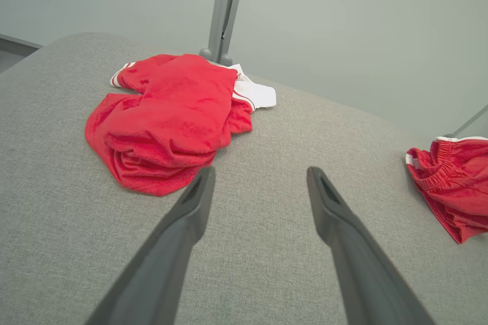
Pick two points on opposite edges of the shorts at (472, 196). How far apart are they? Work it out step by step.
Physical size ≈ 14.4 cm
Endpoints: (469, 137), (475, 234)
Size in pixels = √((475 − 469)² + (234 − 137)²) = 97 px
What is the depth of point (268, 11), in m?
0.627
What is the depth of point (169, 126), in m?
0.230
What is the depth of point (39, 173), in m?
0.216
